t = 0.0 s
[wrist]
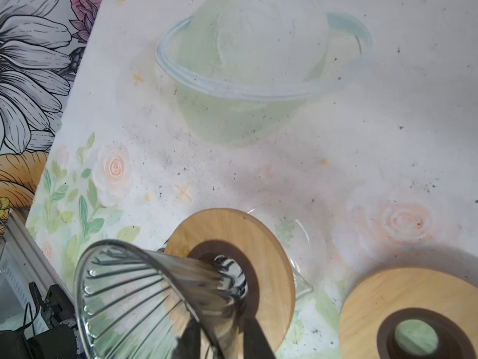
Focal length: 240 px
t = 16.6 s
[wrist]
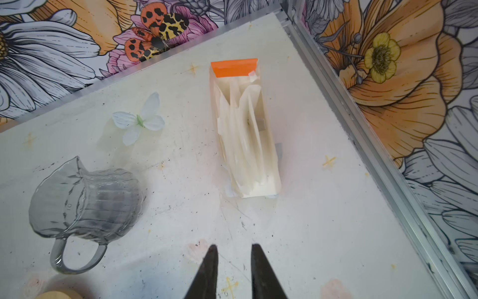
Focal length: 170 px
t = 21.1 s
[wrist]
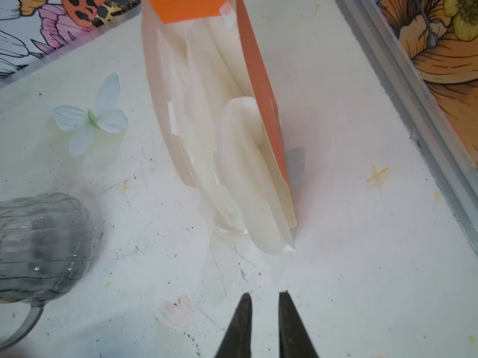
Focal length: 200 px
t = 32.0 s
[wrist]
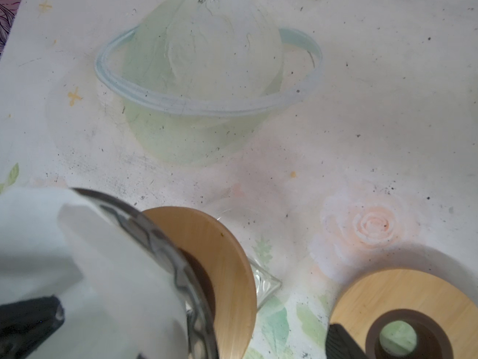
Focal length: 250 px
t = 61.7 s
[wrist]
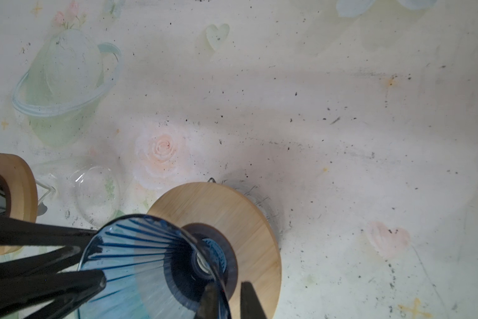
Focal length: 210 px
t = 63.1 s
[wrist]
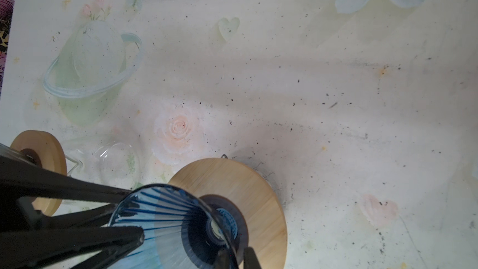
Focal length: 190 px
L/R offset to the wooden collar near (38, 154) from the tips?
Left by 22.2 centimetres.
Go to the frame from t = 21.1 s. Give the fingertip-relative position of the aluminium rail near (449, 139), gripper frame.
Right by 22.3 centimetres, up by 3.0 centimetres, forward by 17.5 centimetres.
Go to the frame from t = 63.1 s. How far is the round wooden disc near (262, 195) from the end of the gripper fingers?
5.8 centimetres.
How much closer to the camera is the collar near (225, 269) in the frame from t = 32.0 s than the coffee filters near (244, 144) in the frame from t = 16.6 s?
5.1 centimetres.
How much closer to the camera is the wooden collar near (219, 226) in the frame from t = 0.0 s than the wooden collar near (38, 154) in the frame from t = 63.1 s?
4.5 centimetres.
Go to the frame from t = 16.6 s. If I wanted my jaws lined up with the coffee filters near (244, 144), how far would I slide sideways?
Right by 1.2 centimetres.
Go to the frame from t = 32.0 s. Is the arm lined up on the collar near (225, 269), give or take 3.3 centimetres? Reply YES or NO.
YES.
